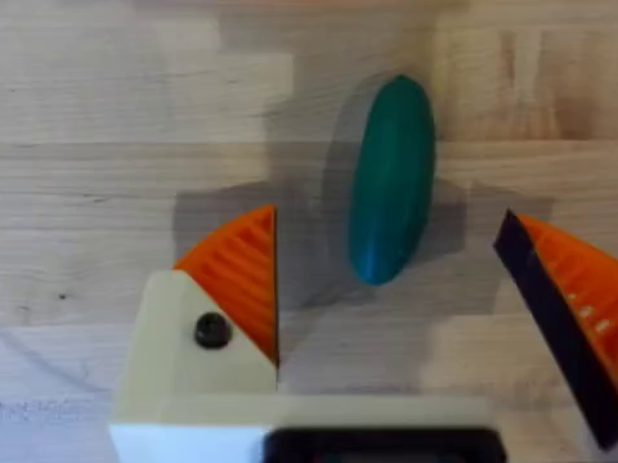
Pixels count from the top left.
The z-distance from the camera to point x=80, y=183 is 0.176 metres.
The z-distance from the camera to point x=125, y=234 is 0.186 metres.
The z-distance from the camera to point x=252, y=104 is 0.171 metres.
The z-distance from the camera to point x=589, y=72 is 0.178 metres.
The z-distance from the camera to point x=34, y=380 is 0.210 metres.
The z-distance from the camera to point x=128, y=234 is 0.186 metres.
